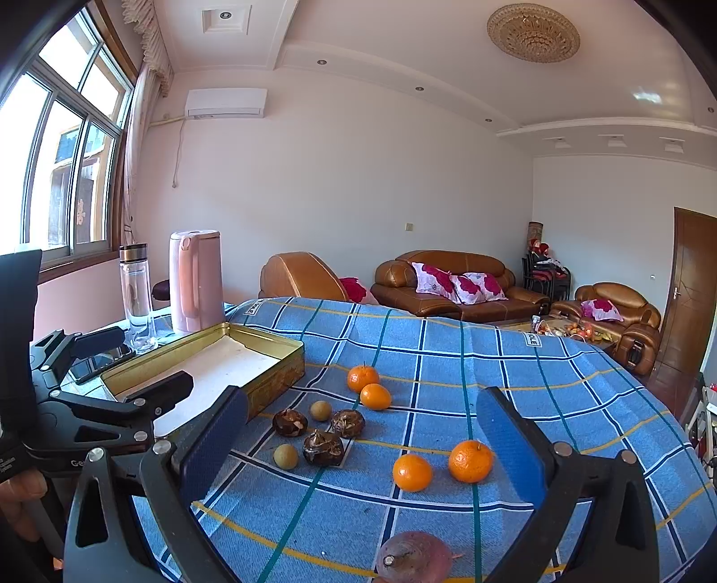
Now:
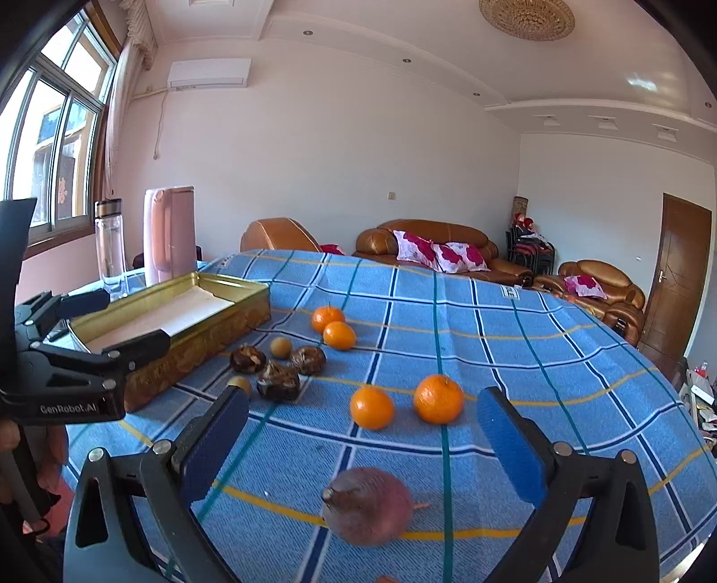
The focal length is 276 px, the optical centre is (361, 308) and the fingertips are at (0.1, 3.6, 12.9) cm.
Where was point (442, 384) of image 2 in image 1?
[475, 449]
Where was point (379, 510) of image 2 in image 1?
[428, 567]
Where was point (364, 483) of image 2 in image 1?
[415, 547]
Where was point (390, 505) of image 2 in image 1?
[436, 563]
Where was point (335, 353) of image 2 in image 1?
[372, 414]
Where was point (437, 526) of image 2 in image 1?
[469, 572]
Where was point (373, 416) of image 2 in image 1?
[414, 481]
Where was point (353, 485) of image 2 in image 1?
[406, 550]
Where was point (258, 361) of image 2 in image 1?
[301, 426]
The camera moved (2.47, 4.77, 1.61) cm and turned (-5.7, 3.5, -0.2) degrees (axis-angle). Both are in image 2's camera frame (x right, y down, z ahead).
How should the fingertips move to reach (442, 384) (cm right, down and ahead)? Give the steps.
In image 1: (475, 449)
Lens distortion: too large to triangulate
Depth by eye ≈ 23.2 cm
Right of the camera ≈ 7.2 cm
Down from the camera ≈ 6.8 cm
From the fingertips = (right, down, depth) - fingertips = (7.2, 6.8, 23.2) - (0.1, 3.6, 12.9) = (7.1, 3.2, 10.3) cm
Would the fingertips close on that exact spot? no
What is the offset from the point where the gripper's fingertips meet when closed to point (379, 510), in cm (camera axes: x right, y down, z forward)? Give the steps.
In image 1: (428, 567)
Lens distortion: too large to triangulate
Depth by eye ≈ 11.1 cm
Right of the camera ≈ 0.9 cm
Down from the camera ≈ 10.1 cm
From the fingertips = (right, down, depth) - fingertips = (0.9, 10.1, 11.1) - (0.1, 3.6, 12.9) = (0.8, 6.5, -1.8) cm
Would the fingertips close on that exact spot? no
